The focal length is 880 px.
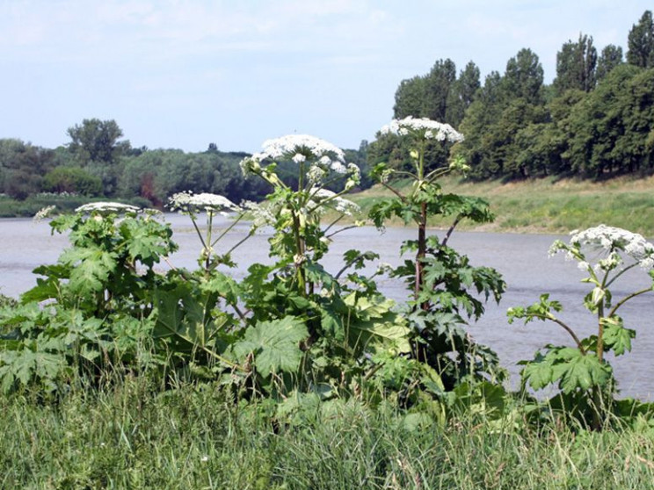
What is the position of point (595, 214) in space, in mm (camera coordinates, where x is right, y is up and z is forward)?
(13711, 1548, 45094)

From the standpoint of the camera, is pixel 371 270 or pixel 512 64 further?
pixel 512 64

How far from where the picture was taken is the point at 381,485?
137 inches

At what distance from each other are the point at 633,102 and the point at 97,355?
61.9 m

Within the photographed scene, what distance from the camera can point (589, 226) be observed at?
42.8 m

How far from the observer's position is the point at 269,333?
4.59 m

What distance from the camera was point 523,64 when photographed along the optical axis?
78.1m

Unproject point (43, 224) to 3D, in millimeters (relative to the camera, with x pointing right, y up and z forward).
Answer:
(-20392, 1486, 63531)

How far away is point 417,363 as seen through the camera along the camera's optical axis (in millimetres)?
4859

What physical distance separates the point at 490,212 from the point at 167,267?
16511 millimetres

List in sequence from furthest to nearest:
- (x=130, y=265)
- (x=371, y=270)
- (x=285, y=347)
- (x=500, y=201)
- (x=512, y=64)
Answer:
(x=512, y=64)
(x=500, y=201)
(x=371, y=270)
(x=130, y=265)
(x=285, y=347)

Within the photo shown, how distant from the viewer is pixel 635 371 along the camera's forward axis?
8602mm

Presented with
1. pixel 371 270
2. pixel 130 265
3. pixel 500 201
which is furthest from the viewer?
pixel 500 201

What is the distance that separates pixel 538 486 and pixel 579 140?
61.1 m

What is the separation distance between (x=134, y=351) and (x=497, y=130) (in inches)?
2817

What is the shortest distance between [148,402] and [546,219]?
44.0m

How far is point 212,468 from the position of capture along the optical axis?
3.43m

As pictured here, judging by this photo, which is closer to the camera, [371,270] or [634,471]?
[634,471]

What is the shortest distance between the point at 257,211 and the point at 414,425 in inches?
77.7

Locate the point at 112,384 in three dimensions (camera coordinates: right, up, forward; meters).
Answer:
(-1.20, -0.78, 4.94)

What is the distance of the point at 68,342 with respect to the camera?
4.75m

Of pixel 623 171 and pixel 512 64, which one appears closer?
pixel 623 171

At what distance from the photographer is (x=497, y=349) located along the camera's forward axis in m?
9.49
